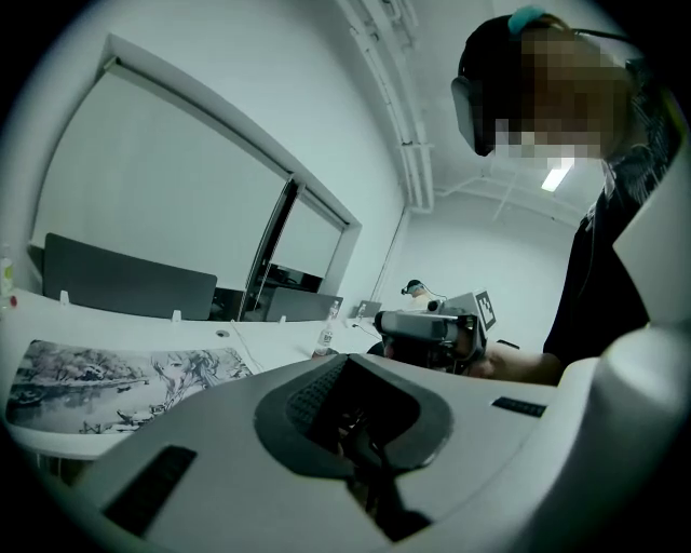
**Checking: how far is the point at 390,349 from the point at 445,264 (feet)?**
8.5

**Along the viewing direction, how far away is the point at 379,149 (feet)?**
4.8

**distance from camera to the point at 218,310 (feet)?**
3.7

